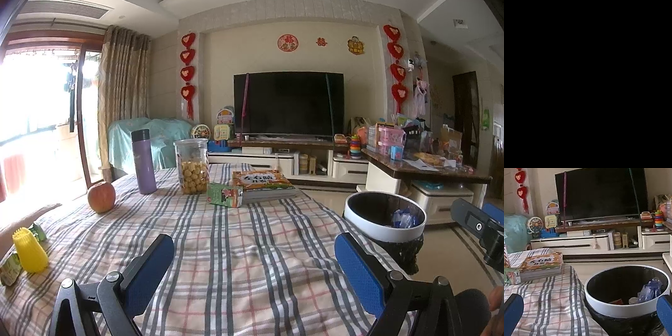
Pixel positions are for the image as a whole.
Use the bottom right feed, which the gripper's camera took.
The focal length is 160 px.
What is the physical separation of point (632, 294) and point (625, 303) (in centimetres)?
3.2

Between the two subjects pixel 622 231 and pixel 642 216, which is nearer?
pixel 642 216

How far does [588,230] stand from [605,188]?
0.56 m

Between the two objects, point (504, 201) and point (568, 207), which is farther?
point (504, 201)

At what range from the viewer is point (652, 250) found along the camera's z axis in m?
1.73

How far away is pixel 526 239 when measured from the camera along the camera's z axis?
2153mm

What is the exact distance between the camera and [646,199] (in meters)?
1.73

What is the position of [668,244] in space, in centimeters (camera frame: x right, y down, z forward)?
(90.0, -8.4, 163.8)

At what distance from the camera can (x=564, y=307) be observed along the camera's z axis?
12.70 inches

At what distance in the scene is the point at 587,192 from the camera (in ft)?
6.32

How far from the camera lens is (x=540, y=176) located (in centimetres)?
223.6

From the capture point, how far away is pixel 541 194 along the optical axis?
2326mm

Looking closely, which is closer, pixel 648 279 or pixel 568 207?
pixel 648 279

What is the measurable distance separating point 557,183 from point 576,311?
2.03 metres

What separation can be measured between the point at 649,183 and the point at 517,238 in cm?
191.8

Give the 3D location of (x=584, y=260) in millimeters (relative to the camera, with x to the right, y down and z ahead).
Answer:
(-42, 114, 2011)

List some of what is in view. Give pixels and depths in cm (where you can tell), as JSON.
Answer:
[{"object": "trash bin", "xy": [626, 304]}, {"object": "crumpled blue plastic wrapper", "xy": [649, 288], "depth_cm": 31.5}]

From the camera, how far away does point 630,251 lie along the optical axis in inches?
71.37
